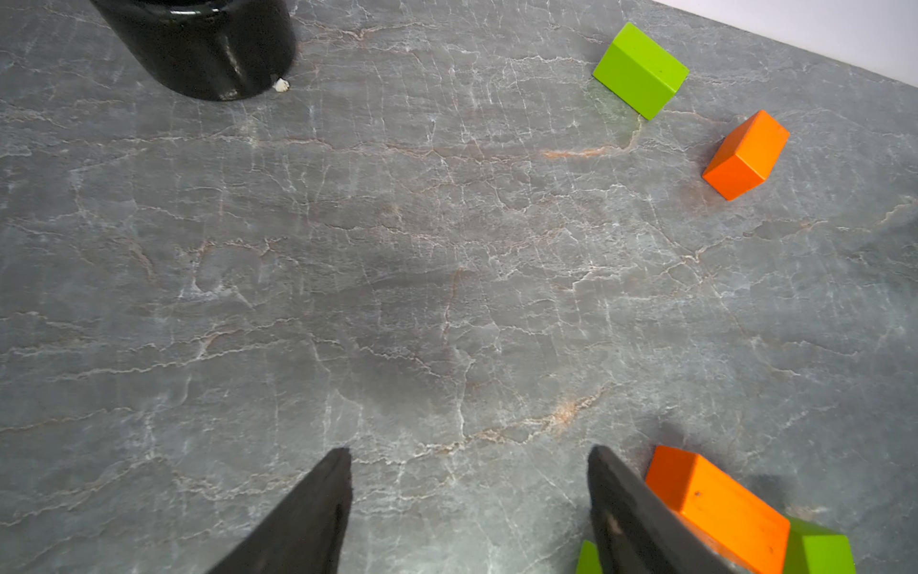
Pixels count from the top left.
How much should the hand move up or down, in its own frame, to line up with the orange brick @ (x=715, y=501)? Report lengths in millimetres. The up/down offset of the orange brick @ (x=715, y=501) from the tool axis, in the gripper's frame, is 76 mm down.
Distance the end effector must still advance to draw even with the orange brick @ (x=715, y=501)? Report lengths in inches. 1.4 in more.
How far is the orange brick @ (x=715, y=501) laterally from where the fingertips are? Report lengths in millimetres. For the orange brick @ (x=715, y=501): 126 mm to the right.
